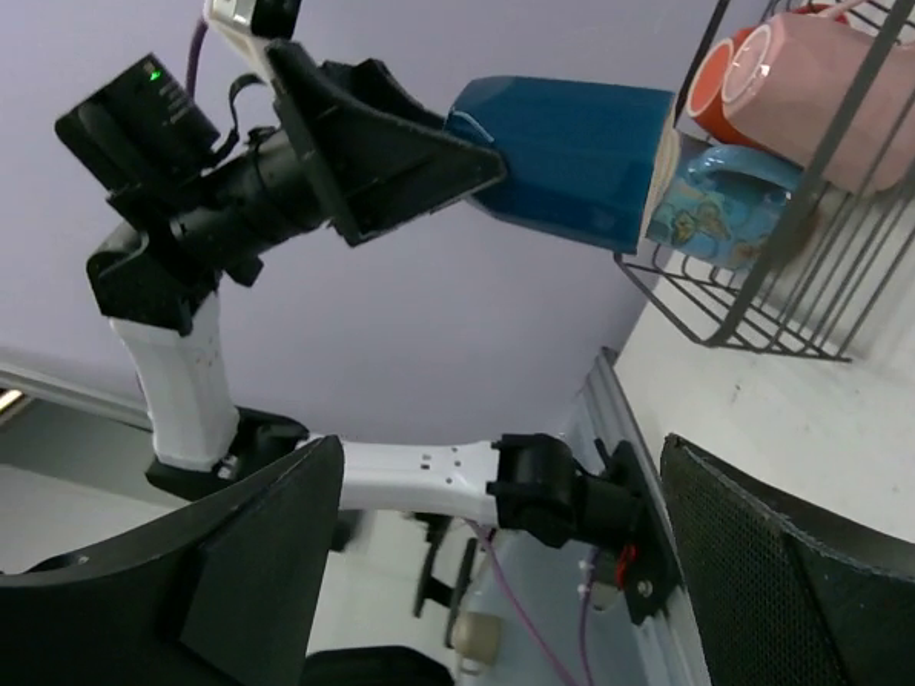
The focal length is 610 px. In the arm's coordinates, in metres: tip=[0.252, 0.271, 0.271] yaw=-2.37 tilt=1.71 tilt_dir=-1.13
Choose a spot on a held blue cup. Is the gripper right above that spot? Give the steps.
Held blue cup: at (561, 154)
Where the gripper would land: right of the image
Error right in the image ~ 0.041 m (as if seen from straight overhead; perspective puts the point's pixel left of the landing spot)
Error up in the image ~ 0.177 m
Image right, in the arm's axes = (cos(yaw), sin(yaw)) = (cos(-2.37), sin(-2.37)) = (-0.717, -0.697)
Image up, in the arm's axes = (-sin(yaw), cos(yaw)) = (0.697, -0.717)
Move = error right * image right + error up * image up = 0.041 * (-0.717, -0.697) + 0.177 * (0.697, -0.717) = (0.094, -0.155) m
Goal = tip + move = (0.252, 0.271) + (0.094, -0.155) = (0.346, 0.116) m
Length of the move = sqrt(0.094**2 + (-0.155)**2) = 0.181 m
Lined up (within 0.02 m)? 0.181 >= 0.02, so no
